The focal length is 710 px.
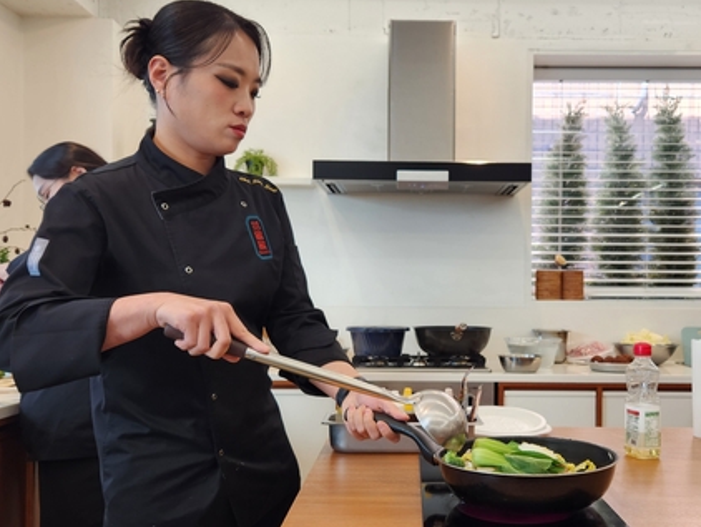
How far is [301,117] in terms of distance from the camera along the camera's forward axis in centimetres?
394

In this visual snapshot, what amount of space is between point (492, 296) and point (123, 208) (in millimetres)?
2738

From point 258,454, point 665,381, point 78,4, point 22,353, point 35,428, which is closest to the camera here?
point 22,353

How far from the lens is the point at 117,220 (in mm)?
1362

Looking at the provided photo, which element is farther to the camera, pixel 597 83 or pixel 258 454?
pixel 597 83

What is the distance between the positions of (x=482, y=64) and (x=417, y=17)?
0.43 m

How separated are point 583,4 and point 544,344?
6.24 ft

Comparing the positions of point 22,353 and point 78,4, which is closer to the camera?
point 22,353

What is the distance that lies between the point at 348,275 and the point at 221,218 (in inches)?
95.8

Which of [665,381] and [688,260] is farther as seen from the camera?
[688,260]

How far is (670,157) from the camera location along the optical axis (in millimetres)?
3971

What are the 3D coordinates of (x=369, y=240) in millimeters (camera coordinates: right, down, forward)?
(113, -125, 3885)

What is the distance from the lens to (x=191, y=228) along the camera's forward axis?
143 centimetres

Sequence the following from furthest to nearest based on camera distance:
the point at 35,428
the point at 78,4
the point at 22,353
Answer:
the point at 78,4 > the point at 35,428 > the point at 22,353

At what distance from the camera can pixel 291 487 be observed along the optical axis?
1493 millimetres

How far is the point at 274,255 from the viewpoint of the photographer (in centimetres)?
155

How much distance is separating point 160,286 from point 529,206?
2.82m

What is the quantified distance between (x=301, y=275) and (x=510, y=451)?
674mm

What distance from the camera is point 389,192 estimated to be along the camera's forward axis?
12.6ft

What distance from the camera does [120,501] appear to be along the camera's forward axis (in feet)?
4.30

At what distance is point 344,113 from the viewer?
392 cm

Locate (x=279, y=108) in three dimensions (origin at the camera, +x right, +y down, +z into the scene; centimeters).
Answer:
(-37, -83, 395)

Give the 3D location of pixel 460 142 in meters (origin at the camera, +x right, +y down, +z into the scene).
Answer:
(0.62, -0.67, 3.89)
